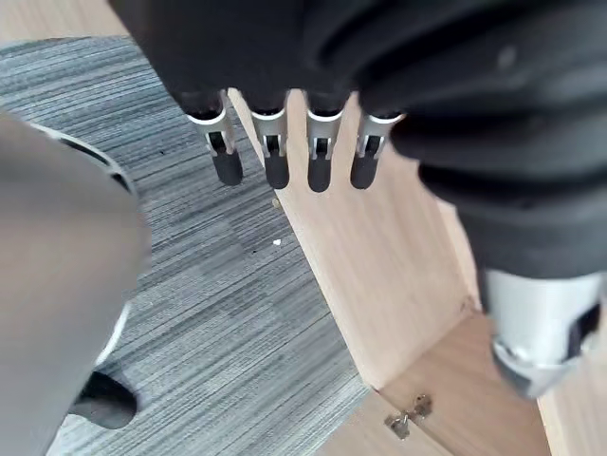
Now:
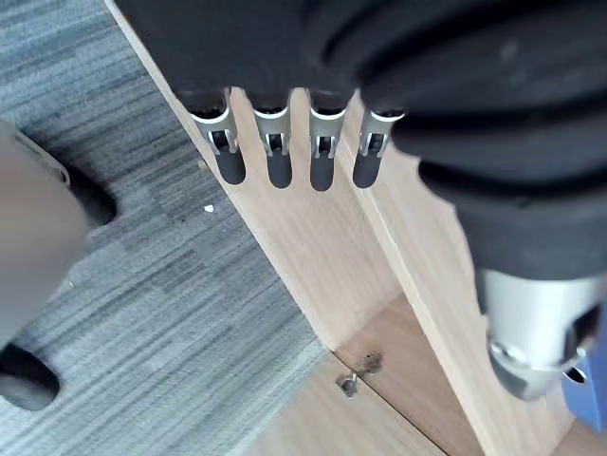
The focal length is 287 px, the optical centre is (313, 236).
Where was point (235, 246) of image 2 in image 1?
[295, 278]
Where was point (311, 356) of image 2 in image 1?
[352, 393]
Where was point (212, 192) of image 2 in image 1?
[281, 227]
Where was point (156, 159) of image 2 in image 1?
[239, 195]
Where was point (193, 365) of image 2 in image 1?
[245, 391]
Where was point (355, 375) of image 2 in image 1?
[406, 417]
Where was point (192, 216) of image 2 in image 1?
[261, 247]
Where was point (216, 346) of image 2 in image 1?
[268, 374]
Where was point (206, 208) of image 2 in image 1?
[274, 241]
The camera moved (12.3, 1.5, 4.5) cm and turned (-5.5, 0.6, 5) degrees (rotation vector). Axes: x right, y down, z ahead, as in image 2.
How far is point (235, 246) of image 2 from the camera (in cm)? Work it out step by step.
Match in image 1: (295, 278)
Lens distortion: small
With the camera's turn undone = (295, 278) rotated by (5.5, -0.6, -5) degrees = (295, 252)
Shift in x = 295 − 235 = 60 px
Pixels from centre = 295 − 313 = -18 px
Depth = (focal length × move right − pixels from centre × move ahead) / shift = (287 × 12.3 − (-18) × 4.5) / 60 = (3530.1 − (-81)) / 60 = 3611.1 / 60 = 60.2 cm
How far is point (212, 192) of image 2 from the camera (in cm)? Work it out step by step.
Match in image 1: (281, 227)
Lens distortion: small
With the camera's turn undone = (281, 227) rotated by (5.5, -0.6, -5) degrees = (276, 202)
Shift in x = 276 − 212 = 64 px
Pixels from centre = 276 − 313 = -37 px
Depth = (focal length × move right − pixels from centre × move ahead) / shift = (287 × 12.3 − (-37) × 4.5) / 64 = (3530.1 − (-166.5)) / 64 = 3696.6 / 64 = 57.8 cm
